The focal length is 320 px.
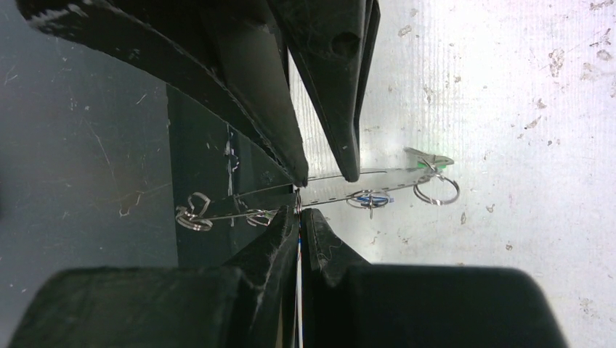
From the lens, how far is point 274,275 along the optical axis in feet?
0.240

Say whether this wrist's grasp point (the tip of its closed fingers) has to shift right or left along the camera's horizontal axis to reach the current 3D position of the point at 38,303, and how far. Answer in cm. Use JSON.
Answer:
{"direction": "left", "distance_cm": 2.4}

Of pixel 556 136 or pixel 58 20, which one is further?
pixel 556 136

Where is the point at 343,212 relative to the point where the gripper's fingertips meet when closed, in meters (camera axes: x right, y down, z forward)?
(0.039, 0.019, 0.156)

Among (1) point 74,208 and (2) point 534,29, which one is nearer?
(2) point 534,29

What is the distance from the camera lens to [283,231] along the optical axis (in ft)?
0.352

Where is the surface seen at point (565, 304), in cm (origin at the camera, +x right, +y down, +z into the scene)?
(22.2, 11.2, 26.6)

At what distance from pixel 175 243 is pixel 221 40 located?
31.1 centimetres

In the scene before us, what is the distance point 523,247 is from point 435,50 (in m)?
0.188

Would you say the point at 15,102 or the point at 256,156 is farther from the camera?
the point at 15,102

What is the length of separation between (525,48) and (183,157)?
1.098 ft

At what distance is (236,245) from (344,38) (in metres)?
0.285

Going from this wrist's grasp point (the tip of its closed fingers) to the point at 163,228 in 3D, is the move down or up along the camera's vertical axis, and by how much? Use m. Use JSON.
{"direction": "down", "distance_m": 0.044}

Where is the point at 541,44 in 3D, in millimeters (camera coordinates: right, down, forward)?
(193, -106, 255)

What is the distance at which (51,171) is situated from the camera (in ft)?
1.261

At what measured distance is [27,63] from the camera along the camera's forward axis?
1.240ft

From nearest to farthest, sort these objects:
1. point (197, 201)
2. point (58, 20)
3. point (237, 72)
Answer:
1. point (58, 20)
2. point (237, 72)
3. point (197, 201)

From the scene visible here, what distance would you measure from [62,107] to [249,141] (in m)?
0.243

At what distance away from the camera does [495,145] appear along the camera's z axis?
0.269 metres

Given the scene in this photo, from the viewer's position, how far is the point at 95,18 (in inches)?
2.68

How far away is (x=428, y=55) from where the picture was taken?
10.83 inches

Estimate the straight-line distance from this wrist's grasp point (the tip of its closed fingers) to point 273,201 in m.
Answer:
0.173

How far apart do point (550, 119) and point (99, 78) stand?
45.2cm

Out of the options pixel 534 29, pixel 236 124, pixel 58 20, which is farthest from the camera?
pixel 534 29

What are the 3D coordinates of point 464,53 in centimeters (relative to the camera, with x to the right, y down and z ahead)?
(13.6, -10.3, 26.8)

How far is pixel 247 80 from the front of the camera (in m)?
0.104

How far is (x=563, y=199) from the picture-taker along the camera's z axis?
260 millimetres
